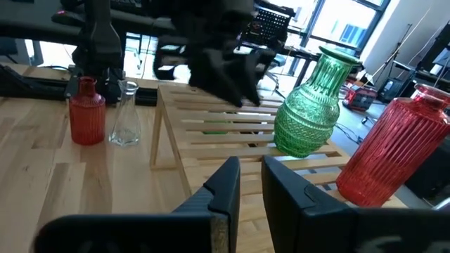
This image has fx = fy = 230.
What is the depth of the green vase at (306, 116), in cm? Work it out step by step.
Physical size ≈ 13.3 cm
Edge pixels: (290, 155), (334, 50)
Size in the image = √((334 - 290)² + (155 - 50)²) = 114 px
Distance = focal length · physical size / size in the image = 230 · 13.3 / 114 = 26.8 cm
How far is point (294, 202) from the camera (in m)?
0.063
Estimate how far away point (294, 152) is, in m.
0.291
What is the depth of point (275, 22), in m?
2.393
